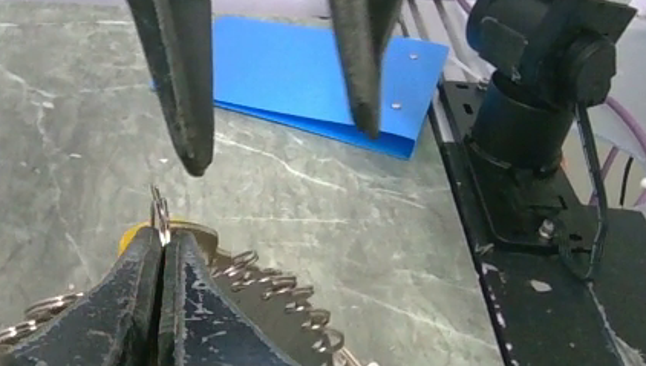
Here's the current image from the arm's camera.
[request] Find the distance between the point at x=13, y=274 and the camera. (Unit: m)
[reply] 0.379 metres.
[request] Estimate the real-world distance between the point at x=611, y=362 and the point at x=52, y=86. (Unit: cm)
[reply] 45.2 centimetres.
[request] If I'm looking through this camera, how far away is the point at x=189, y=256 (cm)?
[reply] 11.8 centimetres.
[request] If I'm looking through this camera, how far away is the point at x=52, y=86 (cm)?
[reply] 54.1 centimetres.
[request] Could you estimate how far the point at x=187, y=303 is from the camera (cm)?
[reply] 9.5 centimetres.
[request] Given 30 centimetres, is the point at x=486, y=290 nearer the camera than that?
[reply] No.
